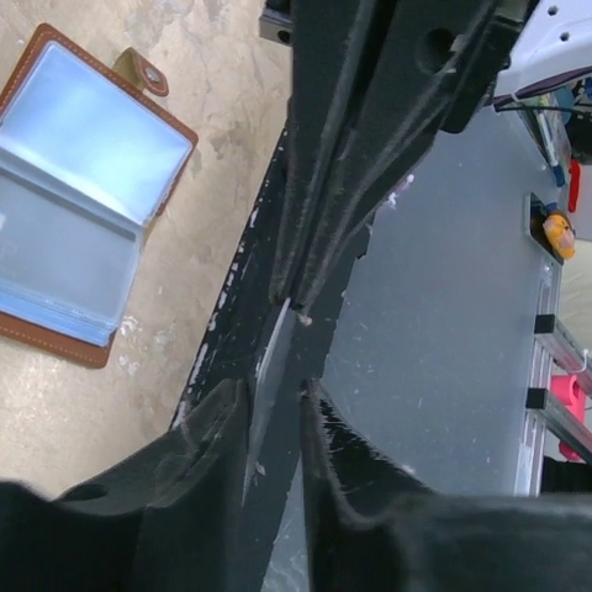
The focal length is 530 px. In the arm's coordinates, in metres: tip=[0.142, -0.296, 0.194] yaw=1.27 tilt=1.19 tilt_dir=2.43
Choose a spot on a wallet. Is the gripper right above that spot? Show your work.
Wallet: pixel (37, 157)
Where the gripper would land: (36, 393)
Error right in the picture ≈ -0.016 m
Error up in the picture ≈ 0.122 m
Picture right, in the arm's axes = (cos(yaw), sin(yaw)) = (cos(1.27), sin(1.27)) = (0.296, 0.955)
Picture up, in the arm's axes = (-sin(yaw), cos(yaw)) = (-0.955, 0.296)
Move = error right × picture right + error up × picture up = -0.016 × (0.296, 0.955) + 0.122 × (-0.955, 0.296) = (-0.121, 0.021) m
New position = tip + move = (0.142, -0.296) + (-0.121, 0.021) = (0.021, -0.275) m
Length of the move = √((-0.121)² + 0.021²) = 0.123 m
Lined up (within 0.02 m)? 0.123 ≥ 0.02, so no
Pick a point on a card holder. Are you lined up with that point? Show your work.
Card holder: pixel (135, 77)
Where the gripper would land: (36, 393)
Error right in the picture ≈ 0.026 m
Error up in the picture ≈ 0.180 m
Picture right, in the arm's axes = (cos(yaw), sin(yaw)) = (cos(1.27), sin(1.27)) = (0.296, 0.955)
Picture up, in the arm's axes = (-sin(yaw), cos(yaw)) = (-0.955, 0.296)
Move = error right × picture right + error up × picture up = 0.026 × (0.296, 0.955) + 0.180 × (-0.955, 0.296) = (-0.164, 0.078) m
New position = tip + move = (0.142, -0.296) + (-0.164, 0.078) = (-0.022, -0.218) m
Length of the move = √((-0.164)² + 0.078²) = 0.182 m
Lined up (within 0.02 m)? 0.182 ≥ 0.02, so no
